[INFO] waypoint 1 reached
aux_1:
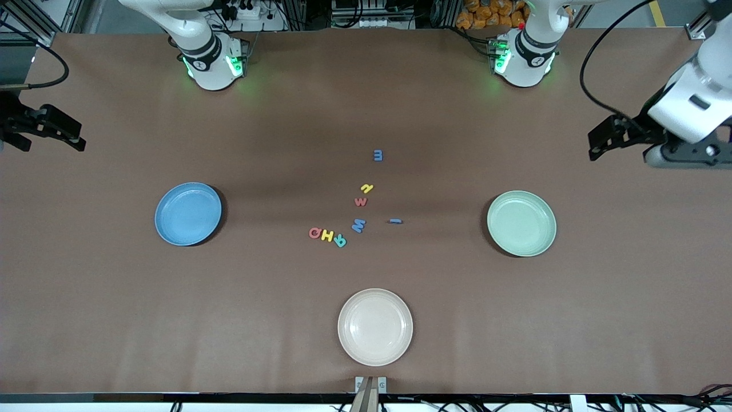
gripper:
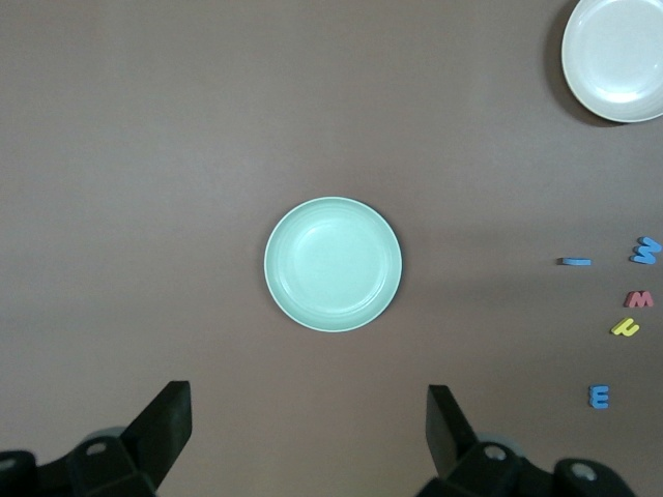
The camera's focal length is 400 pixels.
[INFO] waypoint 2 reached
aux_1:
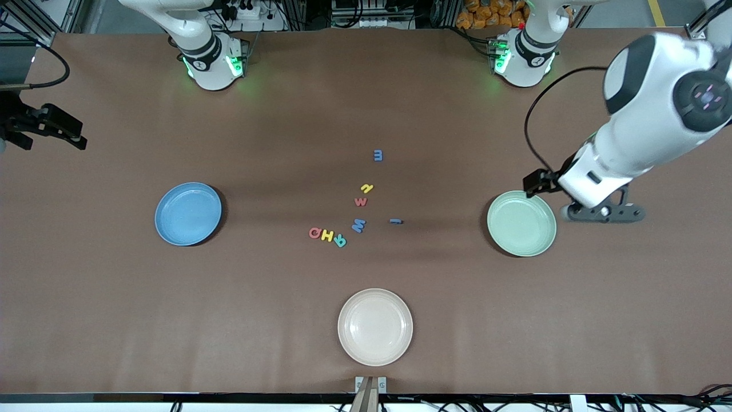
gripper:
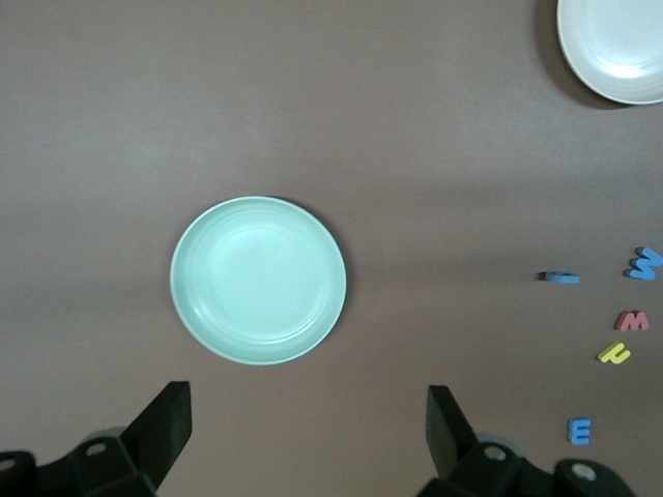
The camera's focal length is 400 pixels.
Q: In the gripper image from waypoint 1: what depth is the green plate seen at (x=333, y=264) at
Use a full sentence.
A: From the lens, the green plate seen at (x=333, y=264) is about 0.607 meters away.
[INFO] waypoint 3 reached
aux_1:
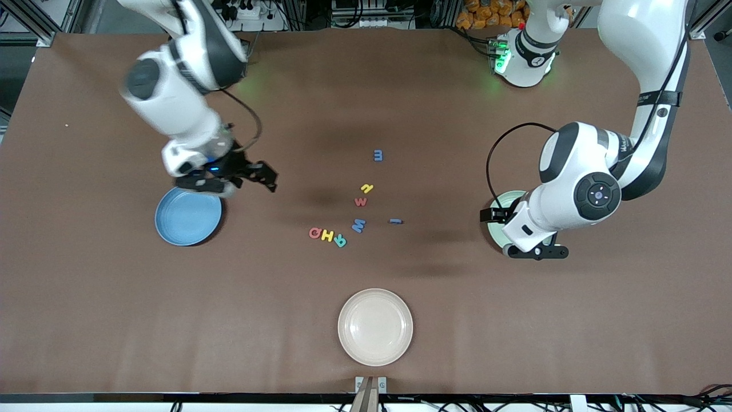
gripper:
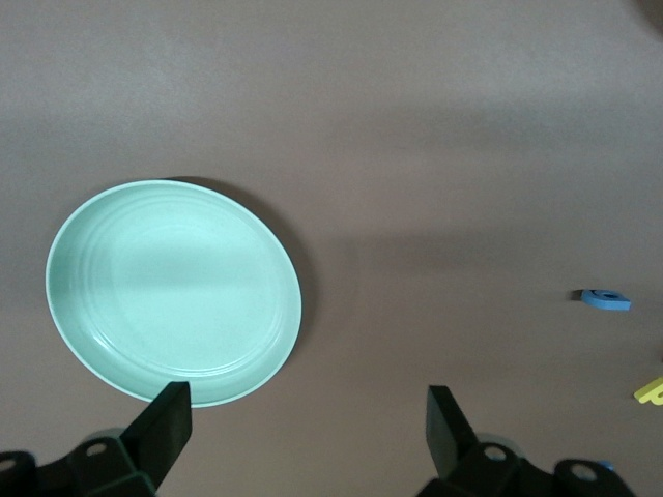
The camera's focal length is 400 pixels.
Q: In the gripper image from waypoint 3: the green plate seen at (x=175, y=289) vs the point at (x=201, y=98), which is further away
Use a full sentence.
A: In terms of distance to the camera, between the green plate seen at (x=175, y=289) and the point at (x=201, y=98) the larger belongs to the green plate seen at (x=175, y=289).
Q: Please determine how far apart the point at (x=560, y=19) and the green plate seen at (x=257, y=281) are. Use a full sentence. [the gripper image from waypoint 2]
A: The real-world distance between the point at (x=560, y=19) and the green plate seen at (x=257, y=281) is approximately 0.439 meters.
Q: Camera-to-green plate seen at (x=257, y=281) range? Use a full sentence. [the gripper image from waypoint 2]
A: From the lens, the green plate seen at (x=257, y=281) is about 0.481 meters away.
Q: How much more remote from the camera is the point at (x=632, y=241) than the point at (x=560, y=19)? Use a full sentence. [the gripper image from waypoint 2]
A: The depth of the point at (x=632, y=241) exceeds that of the point at (x=560, y=19) by 0.069 meters.
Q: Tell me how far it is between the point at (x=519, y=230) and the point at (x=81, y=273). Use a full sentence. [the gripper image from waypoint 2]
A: The Euclidean distance from the point at (x=519, y=230) to the point at (x=81, y=273) measures 0.529 meters.
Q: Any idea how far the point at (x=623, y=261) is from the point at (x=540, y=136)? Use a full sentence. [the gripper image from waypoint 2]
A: The direct distance between the point at (x=623, y=261) and the point at (x=540, y=136) works out to 0.192 meters.
